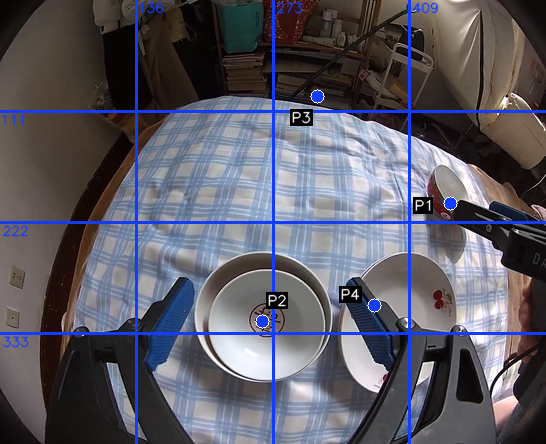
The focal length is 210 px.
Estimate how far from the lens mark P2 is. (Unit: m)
~0.224m
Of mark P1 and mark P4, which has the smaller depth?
Mark P4
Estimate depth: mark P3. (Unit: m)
~0.920m
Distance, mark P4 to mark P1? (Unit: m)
~0.396m
